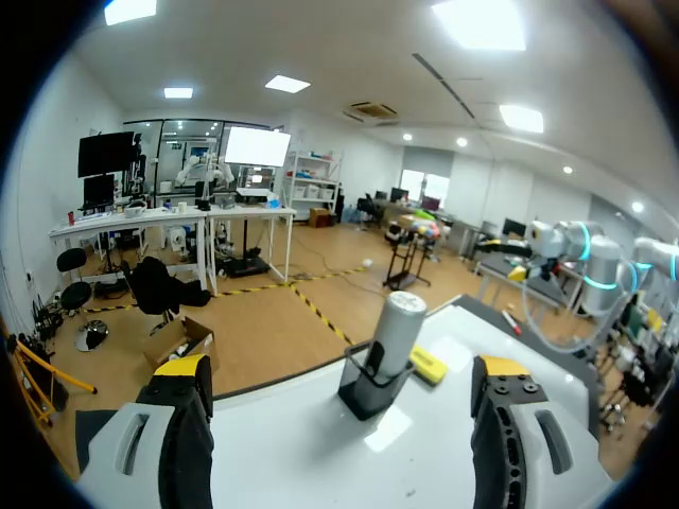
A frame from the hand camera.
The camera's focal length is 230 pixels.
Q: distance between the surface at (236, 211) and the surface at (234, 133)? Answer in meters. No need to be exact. approximately 0.8 m
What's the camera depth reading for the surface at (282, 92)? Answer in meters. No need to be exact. approximately 3.0 m
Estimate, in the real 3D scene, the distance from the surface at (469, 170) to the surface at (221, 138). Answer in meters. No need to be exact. approximately 5.8 m
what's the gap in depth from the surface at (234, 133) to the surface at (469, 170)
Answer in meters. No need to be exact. approximately 2.6 m
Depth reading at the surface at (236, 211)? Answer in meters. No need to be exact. approximately 1.6 m
